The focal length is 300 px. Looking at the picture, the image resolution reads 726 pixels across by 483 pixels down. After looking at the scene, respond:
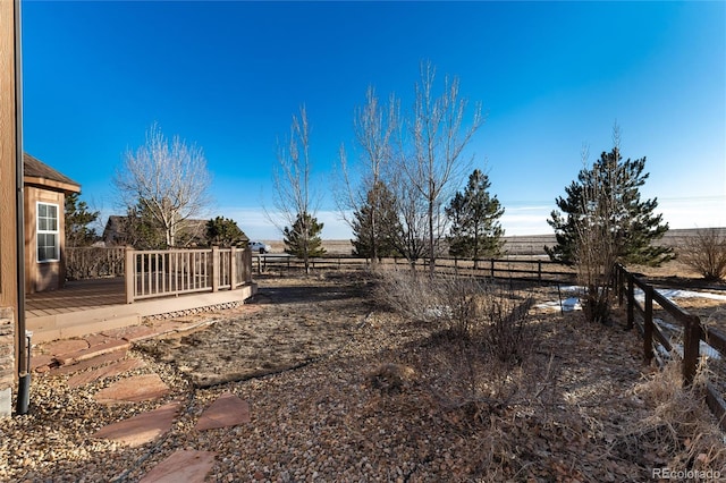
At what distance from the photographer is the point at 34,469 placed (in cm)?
210

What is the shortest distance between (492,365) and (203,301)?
21.2 feet

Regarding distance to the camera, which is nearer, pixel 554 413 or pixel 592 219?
pixel 554 413

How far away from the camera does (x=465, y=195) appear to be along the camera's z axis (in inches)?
618

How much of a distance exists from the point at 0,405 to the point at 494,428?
4.48 m

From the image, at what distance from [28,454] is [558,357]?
5.64 m

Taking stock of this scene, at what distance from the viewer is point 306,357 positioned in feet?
14.5

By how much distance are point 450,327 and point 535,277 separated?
33.4 ft

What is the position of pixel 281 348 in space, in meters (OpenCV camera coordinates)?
(-1.33, 1.76, 4.86)

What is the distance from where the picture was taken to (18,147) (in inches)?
122

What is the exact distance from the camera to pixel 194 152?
1506cm

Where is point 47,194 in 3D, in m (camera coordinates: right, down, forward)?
(-7.44, -1.11, 6.97)

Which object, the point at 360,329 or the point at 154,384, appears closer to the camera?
the point at 154,384

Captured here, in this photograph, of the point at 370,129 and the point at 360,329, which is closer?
the point at 360,329

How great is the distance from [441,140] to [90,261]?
1263cm

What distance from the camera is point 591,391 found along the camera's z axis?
3.16m

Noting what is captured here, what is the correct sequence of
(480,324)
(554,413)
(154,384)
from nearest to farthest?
1. (554,413)
2. (154,384)
3. (480,324)

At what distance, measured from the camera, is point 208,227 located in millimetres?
20188

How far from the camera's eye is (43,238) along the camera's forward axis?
7.00 meters

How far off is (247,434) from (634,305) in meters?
6.30

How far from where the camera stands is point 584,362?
158 inches

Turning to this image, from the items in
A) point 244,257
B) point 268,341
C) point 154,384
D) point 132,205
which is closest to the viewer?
point 154,384

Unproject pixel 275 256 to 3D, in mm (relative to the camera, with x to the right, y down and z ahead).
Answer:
(-5854, 1020, 19719)
